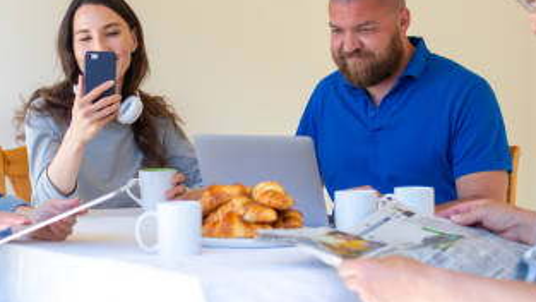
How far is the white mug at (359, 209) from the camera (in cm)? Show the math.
Endpoints: (333, 204), (378, 204)
Actual size ≈ 8.6 cm
Apparent size = 378 − 333 = 45 px
Focal length ≈ 860 px
Distance from the camera = focal length × actual size / apparent size = 860 × 8.6 / 45 = 164.4 cm
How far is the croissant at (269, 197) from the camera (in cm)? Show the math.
Endpoints: (251, 188), (295, 204)
Actual size ≈ 8.4 cm
Apparent size = √((295 − 251)² + (204 − 188)²) = 47 px
Distance from the camera = focal length × actual size / apparent size = 860 × 8.4 / 47 = 153.7 cm
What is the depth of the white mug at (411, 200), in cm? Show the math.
Endpoints: (392, 196), (435, 196)
Actual size ≈ 8.5 cm
Apparent size = 435 − 392 = 43 px
Distance from the camera = focal length × actual size / apparent size = 860 × 8.5 / 43 = 170.0 cm
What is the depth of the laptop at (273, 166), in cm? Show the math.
Endpoints: (201, 178), (321, 181)
Actual size ≈ 24.4 cm
Apparent size = √((321 − 201)² + (181 − 178)²) = 120 px
Distance from the camera = focal length × actual size / apparent size = 860 × 24.4 / 120 = 174.9 cm
